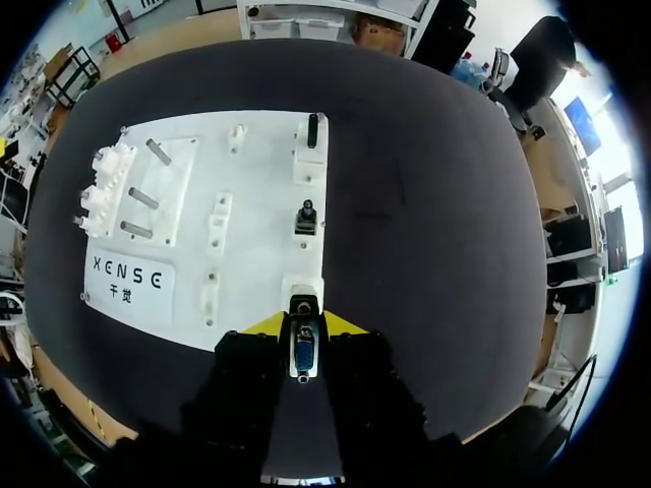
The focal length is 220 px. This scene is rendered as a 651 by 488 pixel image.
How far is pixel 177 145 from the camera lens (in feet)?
0.617

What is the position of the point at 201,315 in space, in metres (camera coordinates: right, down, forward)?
(-0.101, 0.071, 0.166)

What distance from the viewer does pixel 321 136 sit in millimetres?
185

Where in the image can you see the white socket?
[304,288]

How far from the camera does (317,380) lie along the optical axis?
170 mm

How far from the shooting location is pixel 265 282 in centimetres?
17.8

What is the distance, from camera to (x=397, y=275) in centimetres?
19.6

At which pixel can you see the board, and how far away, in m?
(254,266), 0.179 m

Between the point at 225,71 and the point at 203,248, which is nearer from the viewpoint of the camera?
the point at 203,248

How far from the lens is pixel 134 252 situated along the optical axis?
16.6cm

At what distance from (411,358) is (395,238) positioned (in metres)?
0.128

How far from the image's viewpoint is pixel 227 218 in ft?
0.599

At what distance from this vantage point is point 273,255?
0.598 ft

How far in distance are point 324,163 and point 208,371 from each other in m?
0.225

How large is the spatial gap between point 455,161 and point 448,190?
0.183 ft

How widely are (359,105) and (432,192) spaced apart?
0.467 feet

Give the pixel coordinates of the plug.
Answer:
(302, 357)

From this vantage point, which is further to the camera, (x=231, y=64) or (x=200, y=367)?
(x=231, y=64)

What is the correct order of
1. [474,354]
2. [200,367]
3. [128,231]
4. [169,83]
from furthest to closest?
[169,83], [474,354], [200,367], [128,231]

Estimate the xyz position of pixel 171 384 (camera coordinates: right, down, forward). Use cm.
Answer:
(-15.1, 15.7, 15.0)
